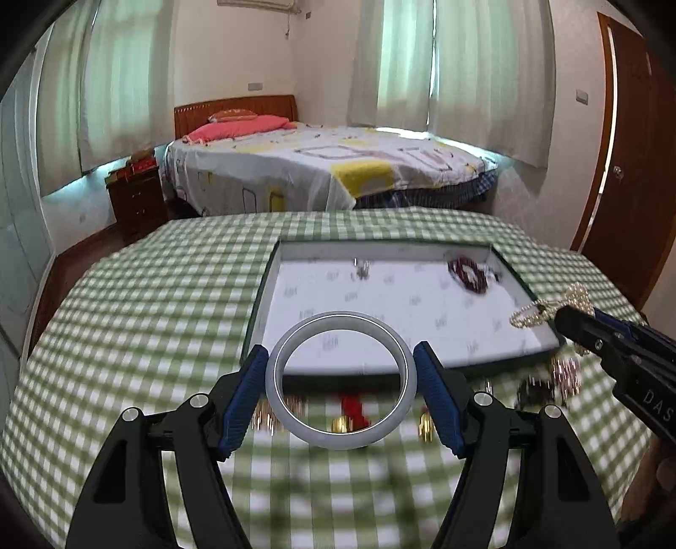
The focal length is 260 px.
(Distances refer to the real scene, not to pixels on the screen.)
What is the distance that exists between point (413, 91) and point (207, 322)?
200.3cm

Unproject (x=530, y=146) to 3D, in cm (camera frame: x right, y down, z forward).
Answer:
(118.1, -85.0, 112.9)

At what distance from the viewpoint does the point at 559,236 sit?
129.9 cm

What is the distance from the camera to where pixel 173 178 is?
5.221 feet

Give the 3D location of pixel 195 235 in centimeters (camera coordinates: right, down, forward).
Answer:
(-27.9, -9.1, 43.5)

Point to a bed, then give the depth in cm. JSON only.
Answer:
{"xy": [321, 169], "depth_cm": 58.5}

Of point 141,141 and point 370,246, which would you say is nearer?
point 370,246

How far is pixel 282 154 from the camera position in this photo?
2.342 feet

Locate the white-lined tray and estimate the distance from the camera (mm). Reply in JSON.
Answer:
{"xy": [271, 279], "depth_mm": 305}

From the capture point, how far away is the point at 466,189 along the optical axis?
119.5 centimetres

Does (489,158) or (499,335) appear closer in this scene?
(499,335)

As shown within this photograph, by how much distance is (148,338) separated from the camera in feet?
0.77

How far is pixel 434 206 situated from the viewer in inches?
38.80

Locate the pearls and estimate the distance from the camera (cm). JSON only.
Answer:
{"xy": [545, 311], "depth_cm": 24.4}

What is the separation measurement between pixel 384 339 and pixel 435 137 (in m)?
1.96

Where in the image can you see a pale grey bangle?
[338,439]

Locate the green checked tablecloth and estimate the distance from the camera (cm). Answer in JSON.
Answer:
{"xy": [148, 304], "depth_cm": 27.9}

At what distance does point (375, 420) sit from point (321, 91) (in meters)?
2.85

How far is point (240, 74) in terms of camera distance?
183.7cm

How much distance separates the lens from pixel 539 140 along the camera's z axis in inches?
41.65

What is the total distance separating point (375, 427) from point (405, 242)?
0.992 ft

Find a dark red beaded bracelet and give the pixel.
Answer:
(467, 275)

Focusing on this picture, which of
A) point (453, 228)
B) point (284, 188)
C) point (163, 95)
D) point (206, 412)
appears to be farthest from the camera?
point (163, 95)
